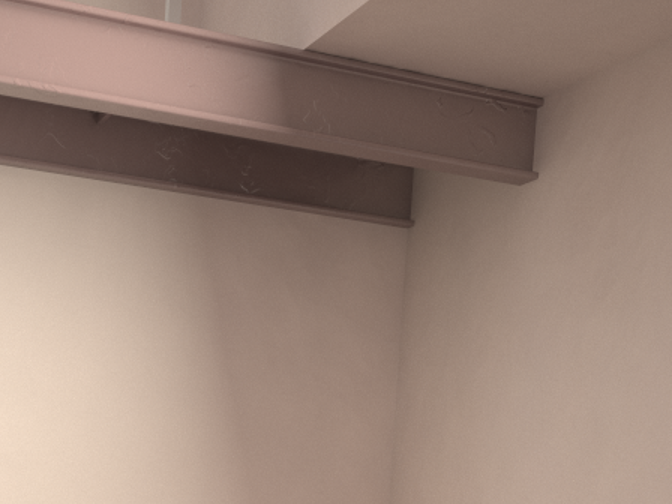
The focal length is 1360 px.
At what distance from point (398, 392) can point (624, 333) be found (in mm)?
1155

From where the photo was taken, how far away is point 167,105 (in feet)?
11.0

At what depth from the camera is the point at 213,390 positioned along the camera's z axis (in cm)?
407

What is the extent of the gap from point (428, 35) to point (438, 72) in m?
0.26

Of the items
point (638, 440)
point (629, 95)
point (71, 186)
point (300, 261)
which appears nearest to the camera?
point (638, 440)

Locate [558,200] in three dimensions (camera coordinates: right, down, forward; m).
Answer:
(0.57, -0.12, 3.65)

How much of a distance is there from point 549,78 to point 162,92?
976 millimetres

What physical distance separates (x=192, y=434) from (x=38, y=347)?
1.69 feet

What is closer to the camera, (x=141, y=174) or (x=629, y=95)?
(x=629, y=95)

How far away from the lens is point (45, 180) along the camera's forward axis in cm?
396

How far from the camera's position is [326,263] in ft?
14.1

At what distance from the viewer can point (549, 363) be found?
356cm

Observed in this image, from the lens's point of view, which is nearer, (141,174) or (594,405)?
(594,405)

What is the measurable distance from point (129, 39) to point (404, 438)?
59.6 inches

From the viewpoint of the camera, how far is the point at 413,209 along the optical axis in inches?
173

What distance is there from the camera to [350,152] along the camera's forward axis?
3.61 metres

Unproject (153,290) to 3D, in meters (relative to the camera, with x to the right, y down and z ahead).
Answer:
(-0.53, 0.11, 4.04)

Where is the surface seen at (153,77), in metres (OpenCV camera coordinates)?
(-0.43, -0.39, 3.39)

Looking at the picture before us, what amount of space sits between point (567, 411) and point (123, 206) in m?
1.43

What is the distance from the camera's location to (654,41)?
11.0ft

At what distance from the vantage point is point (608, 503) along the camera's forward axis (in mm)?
3221

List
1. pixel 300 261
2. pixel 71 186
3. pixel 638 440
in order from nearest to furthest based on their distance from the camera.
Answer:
pixel 638 440
pixel 71 186
pixel 300 261

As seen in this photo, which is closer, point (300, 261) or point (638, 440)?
point (638, 440)
